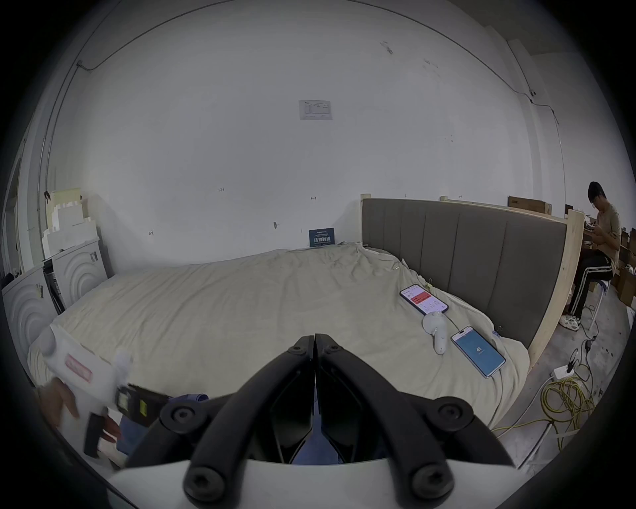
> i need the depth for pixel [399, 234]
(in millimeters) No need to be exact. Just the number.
785
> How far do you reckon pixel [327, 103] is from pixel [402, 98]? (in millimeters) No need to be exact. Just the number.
674
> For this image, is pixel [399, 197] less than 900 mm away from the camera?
no
